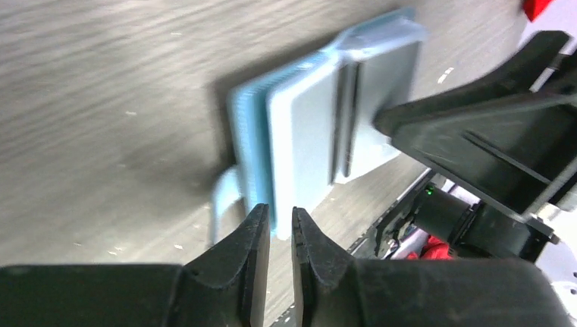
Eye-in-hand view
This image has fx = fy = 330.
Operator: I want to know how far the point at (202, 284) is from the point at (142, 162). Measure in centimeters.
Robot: Roughly 10.2 centimeters.
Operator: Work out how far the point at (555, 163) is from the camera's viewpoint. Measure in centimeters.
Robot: Depth: 16.3 centimeters.
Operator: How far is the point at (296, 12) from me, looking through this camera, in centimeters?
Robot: Estimated at 15.6 centimeters.
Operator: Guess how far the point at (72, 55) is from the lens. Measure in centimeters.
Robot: Roughly 9.8 centimeters.
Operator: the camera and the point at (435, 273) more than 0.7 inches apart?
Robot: yep
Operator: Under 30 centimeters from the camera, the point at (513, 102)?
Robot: yep
